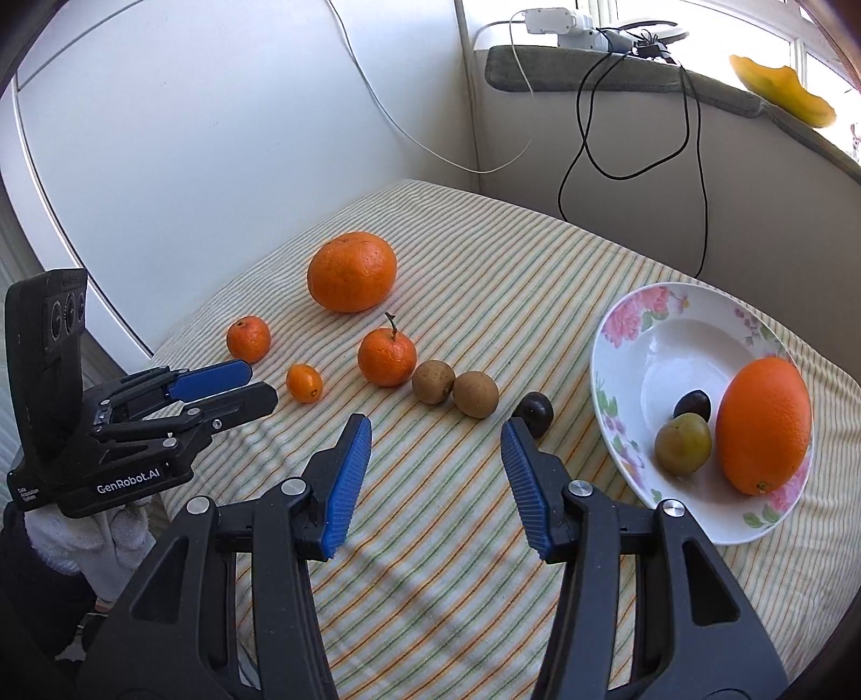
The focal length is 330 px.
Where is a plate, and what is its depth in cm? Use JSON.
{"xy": [674, 338], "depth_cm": 18.2}
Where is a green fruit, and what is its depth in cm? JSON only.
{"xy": [683, 443], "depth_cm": 12.1}
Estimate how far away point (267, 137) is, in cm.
29.3
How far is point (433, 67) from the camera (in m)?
0.38
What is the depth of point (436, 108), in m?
0.43
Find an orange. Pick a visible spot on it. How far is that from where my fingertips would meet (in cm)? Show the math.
Where the fingertips would meet: pixel (435, 431), depth ~ 12.9 cm
Orange: pixel (354, 271), depth ~ 23.3 cm
Forward = object depth - fingertip depth = 23.3 - 12.9 = 10.4 cm
Right of the fingertips ~ -5.8 cm
Down from the fingertips ~ -8.7 cm
Straight-line distance = sqrt(forward**2 + right**2 + down**2) = sqrt(10.4**2 + (-5.8)**2 + (-8.7)**2) = 14.7 cm
